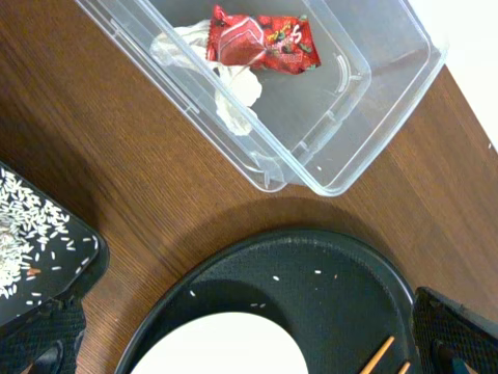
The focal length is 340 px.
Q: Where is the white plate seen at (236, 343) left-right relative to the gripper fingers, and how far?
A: Left: 1.4 centimeters.
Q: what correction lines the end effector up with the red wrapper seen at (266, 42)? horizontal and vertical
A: Right: 1.4 centimeters and up: 5.6 centimeters.
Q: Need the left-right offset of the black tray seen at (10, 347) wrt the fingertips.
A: Left: 4.8 centimeters.
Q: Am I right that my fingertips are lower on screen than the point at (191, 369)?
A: No.
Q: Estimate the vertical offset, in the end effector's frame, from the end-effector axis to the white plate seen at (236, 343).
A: Down: 20.5 centimeters.
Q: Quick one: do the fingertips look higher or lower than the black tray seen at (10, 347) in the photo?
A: Higher.
